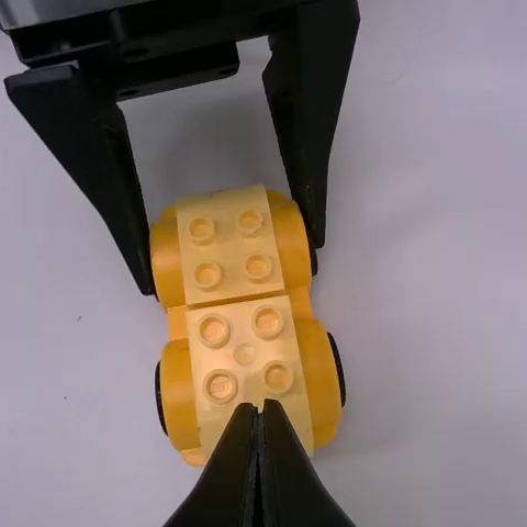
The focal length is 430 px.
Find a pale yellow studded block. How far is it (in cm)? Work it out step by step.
Position in the image: (245, 351)
Opposite edges: (194, 387), (302, 373)
Size in the image = sqrt((302 - 194)^2 + (387 - 373)^2) = 109 px
Actual size ≈ 3.2 cm
Distance from the camera = focal length * actual size / size in the image = 430 * 3.2 / 109 = 12.6 cm
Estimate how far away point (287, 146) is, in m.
0.15
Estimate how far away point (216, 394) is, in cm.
12.4
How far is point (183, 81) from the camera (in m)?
0.16
